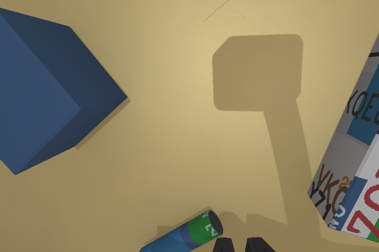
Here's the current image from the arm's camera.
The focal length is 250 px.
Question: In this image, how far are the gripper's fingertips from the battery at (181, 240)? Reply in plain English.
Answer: That's about 3.0 centimeters.

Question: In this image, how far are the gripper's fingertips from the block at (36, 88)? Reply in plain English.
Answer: That's about 10.7 centimeters.

